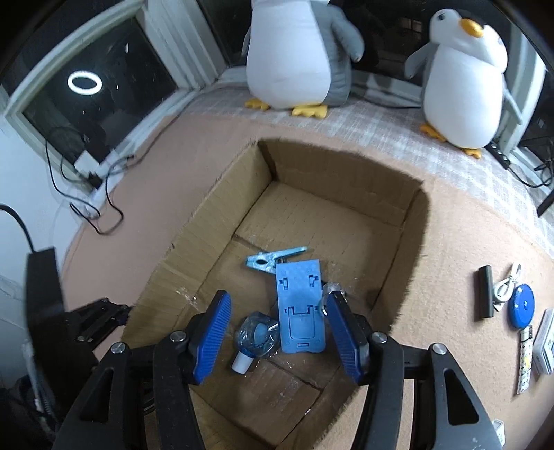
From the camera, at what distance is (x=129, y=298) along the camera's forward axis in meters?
0.24

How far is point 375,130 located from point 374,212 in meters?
0.15

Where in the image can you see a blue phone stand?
(300, 308)

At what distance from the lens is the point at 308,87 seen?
25.6 centimetres

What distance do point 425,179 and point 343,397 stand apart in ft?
0.79

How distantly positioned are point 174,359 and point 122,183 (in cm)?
46.3

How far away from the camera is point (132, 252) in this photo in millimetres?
269

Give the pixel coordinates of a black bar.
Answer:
[487,293]

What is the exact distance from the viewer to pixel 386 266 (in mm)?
172

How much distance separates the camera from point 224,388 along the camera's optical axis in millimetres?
160

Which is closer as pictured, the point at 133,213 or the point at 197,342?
the point at 197,342

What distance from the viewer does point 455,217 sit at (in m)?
0.18

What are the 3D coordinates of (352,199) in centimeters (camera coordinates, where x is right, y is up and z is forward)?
(7.2, 4.0, 19.7)

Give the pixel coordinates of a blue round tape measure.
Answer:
(521, 306)

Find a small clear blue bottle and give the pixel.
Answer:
[256,338]

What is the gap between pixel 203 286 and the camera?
0.698ft

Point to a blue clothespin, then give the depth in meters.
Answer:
(274, 259), 0.191 meters

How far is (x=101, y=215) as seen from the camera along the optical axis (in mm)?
342

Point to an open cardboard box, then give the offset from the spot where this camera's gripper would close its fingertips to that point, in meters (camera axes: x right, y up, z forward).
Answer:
(395, 273), offset (0.091, 0.010, 0.020)

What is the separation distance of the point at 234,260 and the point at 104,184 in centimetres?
39.4

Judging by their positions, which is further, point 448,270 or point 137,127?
point 137,127

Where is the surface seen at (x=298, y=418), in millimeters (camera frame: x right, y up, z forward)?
(18, -152, 135)

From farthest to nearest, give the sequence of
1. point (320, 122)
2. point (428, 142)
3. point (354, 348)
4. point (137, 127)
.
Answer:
point (137, 127) → point (320, 122) → point (428, 142) → point (354, 348)
